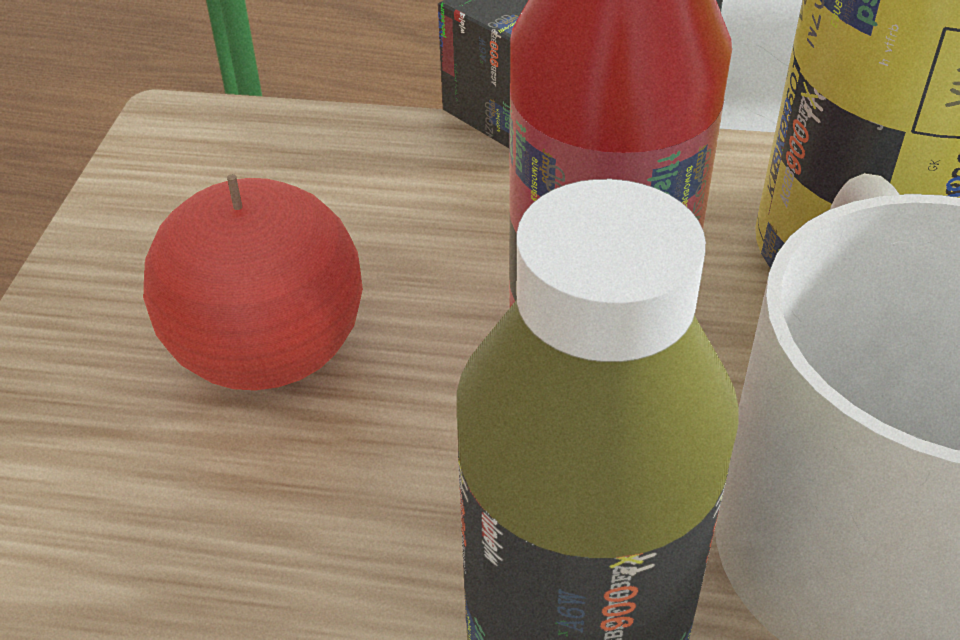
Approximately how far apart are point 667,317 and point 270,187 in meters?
0.165

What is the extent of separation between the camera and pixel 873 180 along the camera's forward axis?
28.0 centimetres

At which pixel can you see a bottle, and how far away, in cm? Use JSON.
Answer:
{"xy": [594, 427], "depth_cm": 18.4}

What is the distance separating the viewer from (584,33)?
0.834 ft

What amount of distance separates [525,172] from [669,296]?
123 mm

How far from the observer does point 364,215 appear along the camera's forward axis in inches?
15.21

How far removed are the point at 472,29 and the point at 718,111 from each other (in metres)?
0.140

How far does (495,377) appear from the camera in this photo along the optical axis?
7.65 inches

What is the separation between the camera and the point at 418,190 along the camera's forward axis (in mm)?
396

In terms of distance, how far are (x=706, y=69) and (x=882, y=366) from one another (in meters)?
0.096

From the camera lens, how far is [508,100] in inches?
15.60

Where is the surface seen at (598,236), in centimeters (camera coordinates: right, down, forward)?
(1.9, -1.3, 17.9)

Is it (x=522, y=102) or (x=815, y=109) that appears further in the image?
(x=815, y=109)

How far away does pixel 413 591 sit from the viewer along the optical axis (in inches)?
11.08

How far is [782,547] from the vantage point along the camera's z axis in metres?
0.251

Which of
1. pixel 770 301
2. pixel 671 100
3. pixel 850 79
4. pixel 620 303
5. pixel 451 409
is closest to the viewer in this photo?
pixel 620 303

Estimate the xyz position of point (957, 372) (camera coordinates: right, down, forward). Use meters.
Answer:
(0.123, 0.014, 0.287)

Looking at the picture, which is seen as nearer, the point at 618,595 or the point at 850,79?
the point at 618,595
